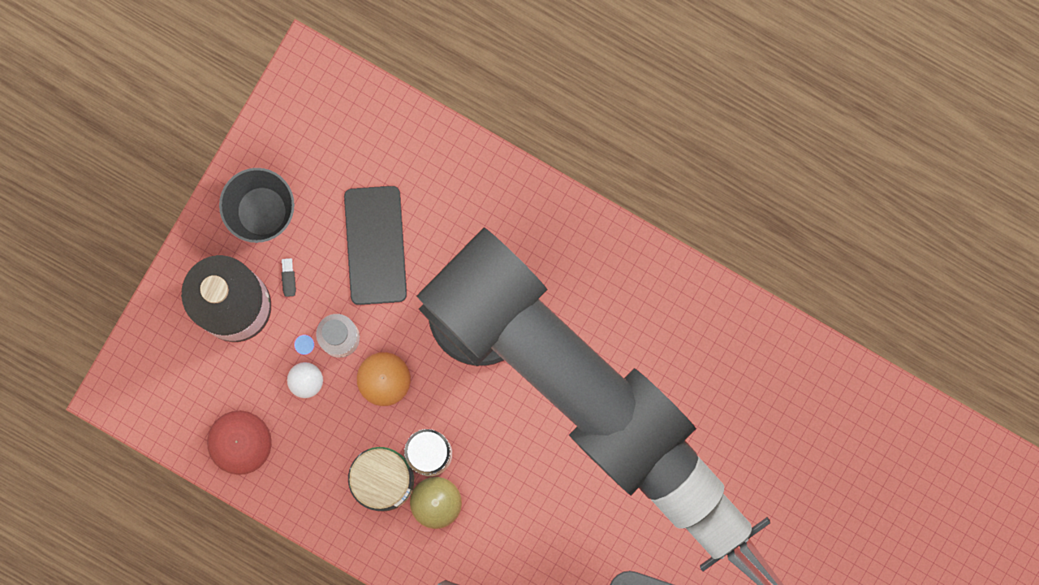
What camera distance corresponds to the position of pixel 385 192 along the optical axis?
15.017ft

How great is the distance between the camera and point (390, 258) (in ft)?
15.000

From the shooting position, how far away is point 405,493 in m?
4.468

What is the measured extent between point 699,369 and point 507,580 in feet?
1.122

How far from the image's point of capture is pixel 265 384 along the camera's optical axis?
4571 millimetres

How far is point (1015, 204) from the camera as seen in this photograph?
5.520 m

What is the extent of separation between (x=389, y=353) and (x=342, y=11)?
3.664 feet

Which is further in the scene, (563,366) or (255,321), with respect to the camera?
(255,321)

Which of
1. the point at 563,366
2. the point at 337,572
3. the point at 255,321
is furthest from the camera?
the point at 337,572

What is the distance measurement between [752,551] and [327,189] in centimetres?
74.2

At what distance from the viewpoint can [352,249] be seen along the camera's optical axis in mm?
4573

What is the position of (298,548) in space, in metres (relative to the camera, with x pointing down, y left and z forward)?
(0.370, 0.319, 5.491)

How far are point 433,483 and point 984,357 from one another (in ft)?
4.151

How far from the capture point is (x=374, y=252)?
4.572m

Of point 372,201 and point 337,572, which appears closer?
point 372,201

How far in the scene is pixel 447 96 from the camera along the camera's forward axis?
553.2 cm

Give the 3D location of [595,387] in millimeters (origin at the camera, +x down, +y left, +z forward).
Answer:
(102, -82, 4085)
